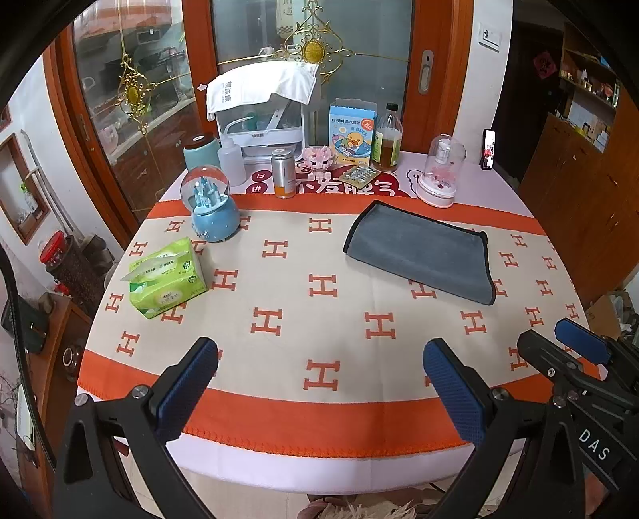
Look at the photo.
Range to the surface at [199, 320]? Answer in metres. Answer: I'd say 0.370 m.
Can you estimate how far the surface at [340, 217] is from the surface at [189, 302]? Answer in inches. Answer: roughly 13.7 in
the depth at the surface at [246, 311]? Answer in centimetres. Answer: It's roughly 38.2 cm from the lens.
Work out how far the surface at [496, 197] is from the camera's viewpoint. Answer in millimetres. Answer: Looks like 598 mm.
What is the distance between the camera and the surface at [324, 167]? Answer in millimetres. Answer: Estimated at 589 mm.
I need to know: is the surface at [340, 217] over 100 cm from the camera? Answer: No
